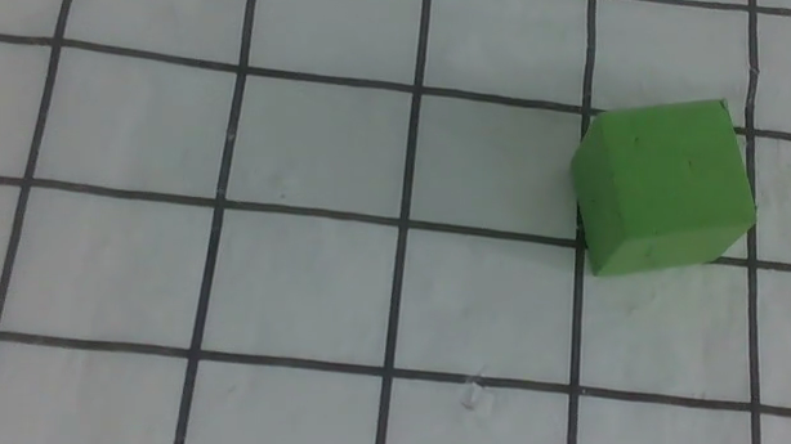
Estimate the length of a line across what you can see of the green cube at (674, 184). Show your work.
Physical size ≈ 4.5 cm
Endpoints: (578, 198), (746, 175)
Size in pixels = sqrt((746 - 578)^2 + (198 - 175)^2) = 170 px
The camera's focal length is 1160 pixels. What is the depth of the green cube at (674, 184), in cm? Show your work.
Depth = focal length * physical size / size in pixels = 1160 * 4.5 / 170 = 30.7 cm
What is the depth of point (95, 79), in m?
0.311
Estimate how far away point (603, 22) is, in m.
0.341
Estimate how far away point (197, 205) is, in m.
0.302
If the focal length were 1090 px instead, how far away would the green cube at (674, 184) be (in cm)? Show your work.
Depth = focal length * physical size / size in pixels = 1090 * 4.5 / 170 = 28.9 cm
